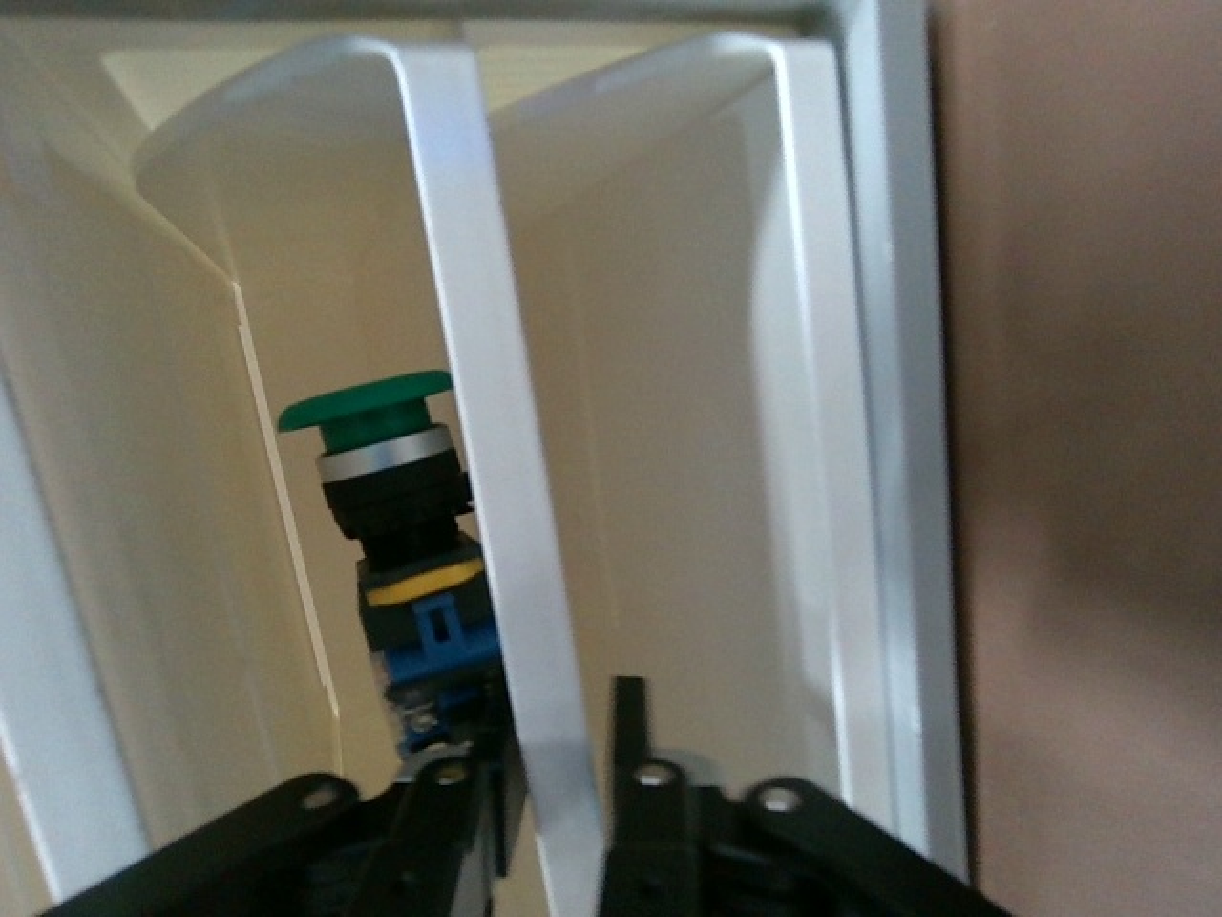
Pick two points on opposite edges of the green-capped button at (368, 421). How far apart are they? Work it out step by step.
Real span ≈ 1.1 cm
Endpoints: (360, 387), (374, 442)
Span in the image = √((374 − 360)² + (442 − 387)²) = 57 px
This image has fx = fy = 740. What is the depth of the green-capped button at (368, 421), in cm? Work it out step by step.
Depth = focal length × real span / span in the image = 740 × 1.1 / 57 = 14.3 cm
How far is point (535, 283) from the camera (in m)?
0.272
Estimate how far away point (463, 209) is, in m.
0.113
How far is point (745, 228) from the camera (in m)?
0.155
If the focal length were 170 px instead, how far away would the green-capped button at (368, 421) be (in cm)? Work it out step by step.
Depth = focal length × real span / span in the image = 170 × 1.1 / 57 = 3.3 cm
